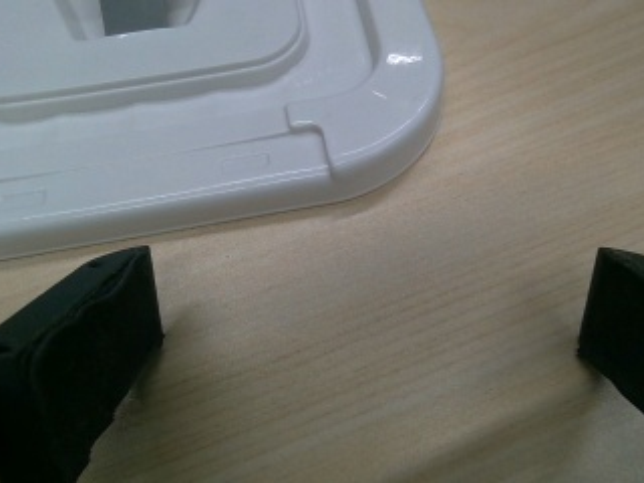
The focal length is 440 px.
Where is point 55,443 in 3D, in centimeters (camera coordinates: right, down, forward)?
(-3.6, 2.7, 5.9)

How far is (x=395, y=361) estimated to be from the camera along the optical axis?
0.097 metres

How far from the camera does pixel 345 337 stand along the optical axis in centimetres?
10.0

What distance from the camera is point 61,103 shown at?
0.390ft

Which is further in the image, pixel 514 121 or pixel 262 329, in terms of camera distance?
pixel 514 121

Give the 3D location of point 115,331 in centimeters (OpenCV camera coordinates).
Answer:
(-3.4, 1.5, 7.3)

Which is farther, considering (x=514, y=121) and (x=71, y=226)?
(x=514, y=121)

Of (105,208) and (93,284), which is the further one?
(105,208)

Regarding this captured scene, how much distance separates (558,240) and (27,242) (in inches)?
5.15

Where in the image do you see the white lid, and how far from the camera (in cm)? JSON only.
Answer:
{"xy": [153, 121], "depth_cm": 12.0}

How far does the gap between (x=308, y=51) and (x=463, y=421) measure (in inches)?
4.19

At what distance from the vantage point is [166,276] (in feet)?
0.353

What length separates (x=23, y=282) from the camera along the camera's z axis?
108mm

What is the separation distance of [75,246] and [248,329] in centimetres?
4.9

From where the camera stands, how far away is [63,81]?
120 millimetres

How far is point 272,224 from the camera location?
11.3cm

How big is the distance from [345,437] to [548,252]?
6.6 cm

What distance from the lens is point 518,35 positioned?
14.0 centimetres
